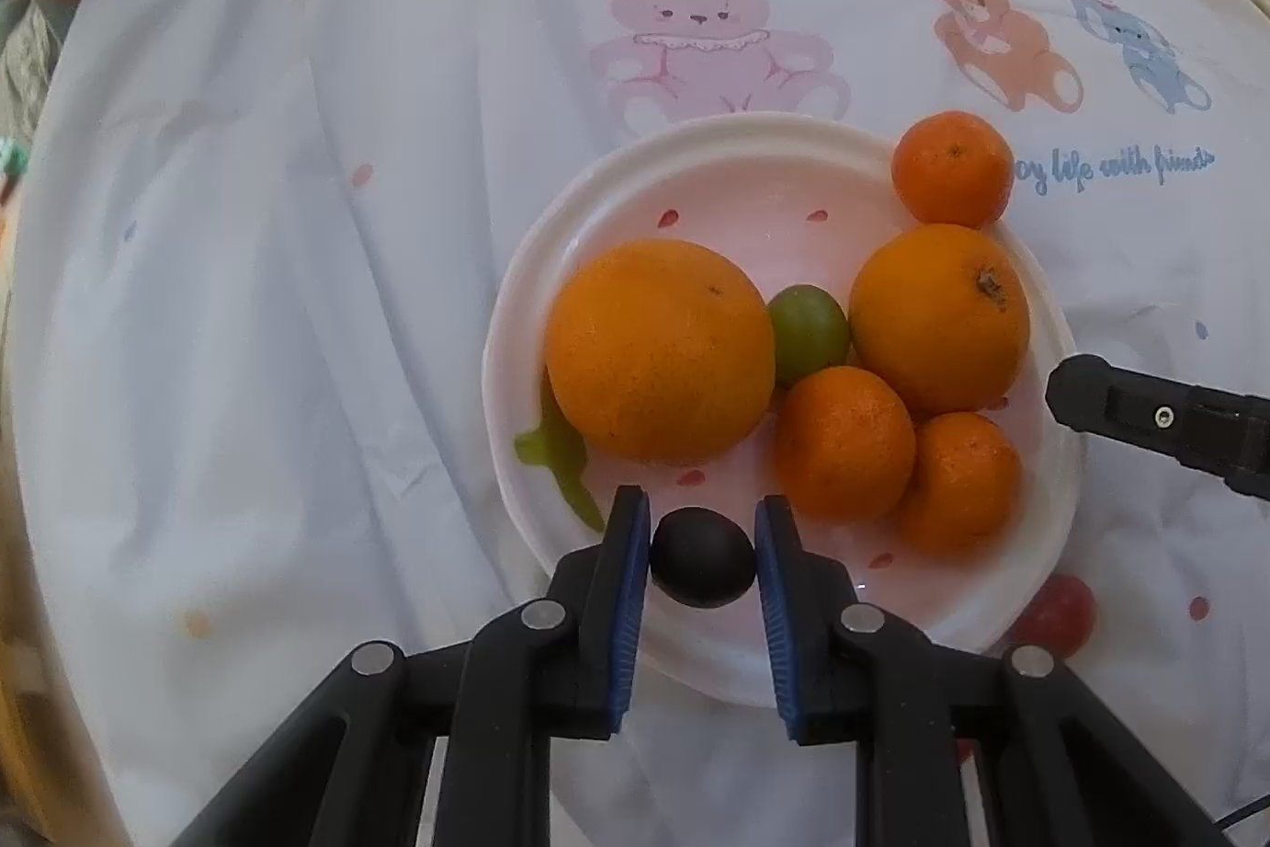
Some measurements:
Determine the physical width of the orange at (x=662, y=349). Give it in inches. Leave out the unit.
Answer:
2.4
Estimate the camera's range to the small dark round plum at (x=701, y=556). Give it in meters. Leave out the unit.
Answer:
0.112
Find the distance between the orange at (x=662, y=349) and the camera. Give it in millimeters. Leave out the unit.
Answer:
133
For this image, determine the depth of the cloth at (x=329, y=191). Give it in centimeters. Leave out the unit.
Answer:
17.5
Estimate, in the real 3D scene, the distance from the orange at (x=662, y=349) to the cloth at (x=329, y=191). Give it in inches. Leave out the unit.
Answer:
6.0
